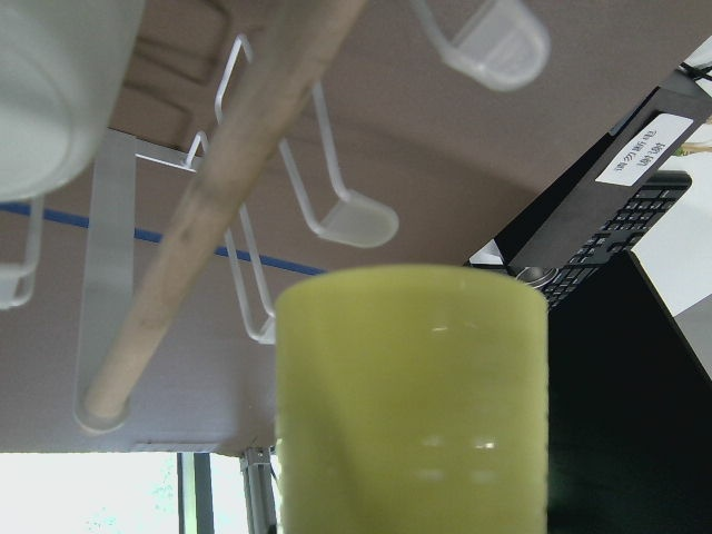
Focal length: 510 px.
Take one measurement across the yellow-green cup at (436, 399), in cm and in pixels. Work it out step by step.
Physical size ~ 6.1 cm
Opposite edges: (277, 399), (547, 399)
Size in the image = 547 - 277 = 270 px
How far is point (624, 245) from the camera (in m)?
0.691
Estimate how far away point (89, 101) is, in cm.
11.0
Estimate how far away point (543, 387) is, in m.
0.117
